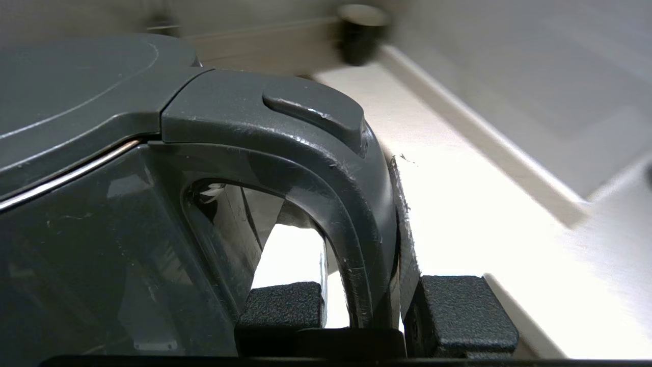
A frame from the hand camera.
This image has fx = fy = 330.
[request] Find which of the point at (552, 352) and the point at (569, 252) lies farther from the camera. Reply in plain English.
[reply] The point at (569, 252) is further.
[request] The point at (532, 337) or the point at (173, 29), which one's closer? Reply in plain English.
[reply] I'd say the point at (532, 337).
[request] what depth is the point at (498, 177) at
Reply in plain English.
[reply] Roughly 22.4 inches.
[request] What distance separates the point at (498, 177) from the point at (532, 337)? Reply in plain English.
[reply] Around 10.3 inches.
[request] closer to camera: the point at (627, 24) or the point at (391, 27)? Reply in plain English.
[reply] It's the point at (627, 24).
